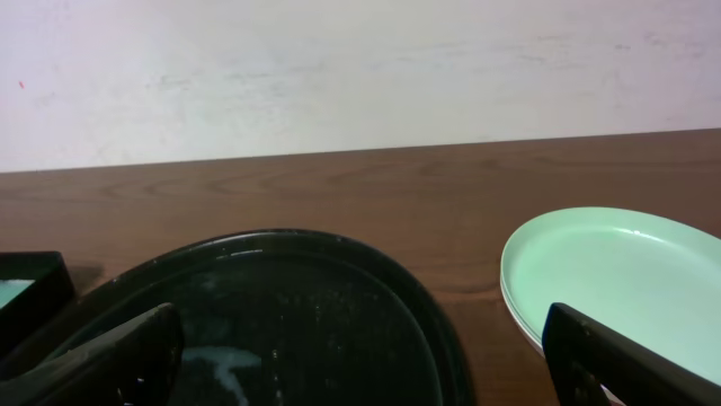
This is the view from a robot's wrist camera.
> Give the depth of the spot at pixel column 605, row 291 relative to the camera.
28.6 cm
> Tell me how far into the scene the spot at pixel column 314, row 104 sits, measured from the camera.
58.4 cm
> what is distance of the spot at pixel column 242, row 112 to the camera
60.6 cm
